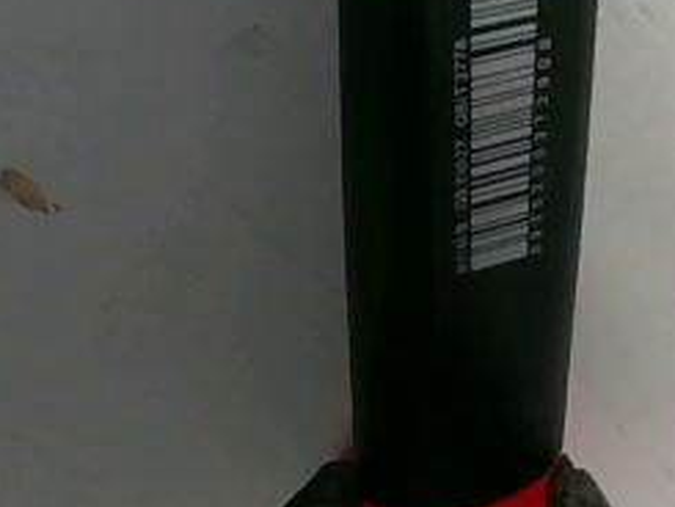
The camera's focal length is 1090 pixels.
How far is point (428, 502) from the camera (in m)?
0.13
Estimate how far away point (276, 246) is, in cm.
12.4
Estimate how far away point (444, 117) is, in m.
0.10
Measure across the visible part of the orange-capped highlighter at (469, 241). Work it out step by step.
Physical size ≈ 2.4 cm
Edges: (348, 241), (577, 241)
Apparent size = 577 − 348 = 229 px
